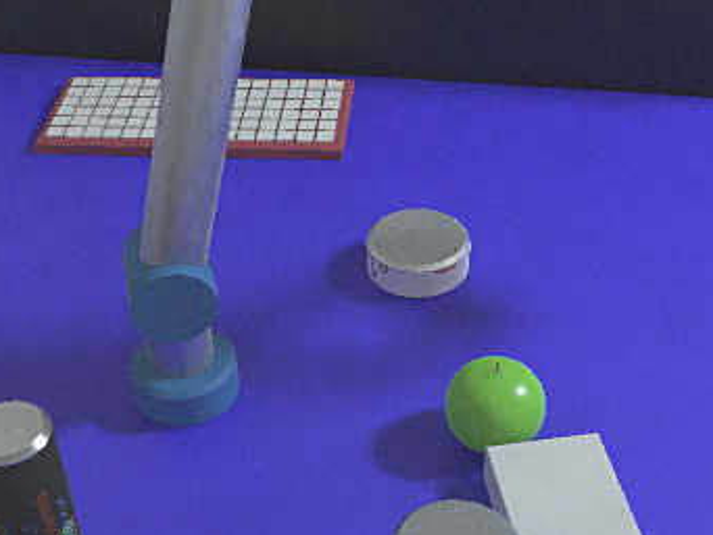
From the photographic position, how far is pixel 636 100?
1.225 meters

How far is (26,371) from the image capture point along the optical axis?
0.939 m

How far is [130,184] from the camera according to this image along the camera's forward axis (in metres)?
1.138

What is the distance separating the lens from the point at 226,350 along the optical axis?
90.1cm

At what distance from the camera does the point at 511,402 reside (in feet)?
2.694

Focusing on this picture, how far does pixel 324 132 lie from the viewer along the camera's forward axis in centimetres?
116.7

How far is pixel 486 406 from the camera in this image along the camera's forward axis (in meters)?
0.821

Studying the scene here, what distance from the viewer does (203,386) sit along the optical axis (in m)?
0.872

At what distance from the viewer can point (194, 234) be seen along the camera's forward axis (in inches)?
31.60
